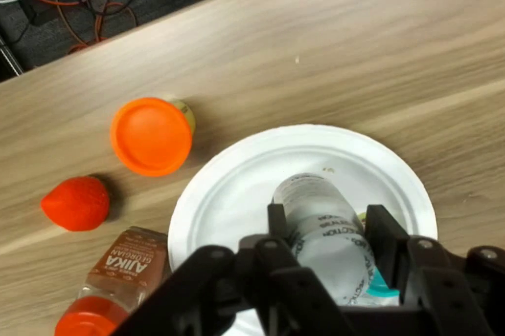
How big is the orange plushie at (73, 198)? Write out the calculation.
Real size ≈ 4.2 cm
Opposite edges: (61, 183), (96, 227)
Size in the image = √((96 - 61)² + (227 - 183)²) = 56 px
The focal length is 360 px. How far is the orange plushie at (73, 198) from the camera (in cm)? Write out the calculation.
Depth = focal length · real size / size in the image = 360 · 4.2 / 56 = 27.0 cm
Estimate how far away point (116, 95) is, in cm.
27.6
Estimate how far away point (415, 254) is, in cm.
11.9
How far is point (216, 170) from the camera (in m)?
0.27
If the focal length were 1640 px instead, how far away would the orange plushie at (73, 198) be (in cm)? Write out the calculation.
Depth = focal length · real size / size in the image = 1640 · 4.2 / 56 = 123.0 cm
